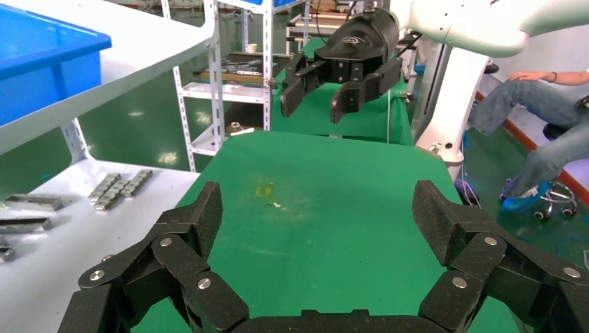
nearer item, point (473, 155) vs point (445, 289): Point (445, 289)
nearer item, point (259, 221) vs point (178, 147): Point (259, 221)
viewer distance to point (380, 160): 0.725 metres
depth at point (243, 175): 0.646 metres
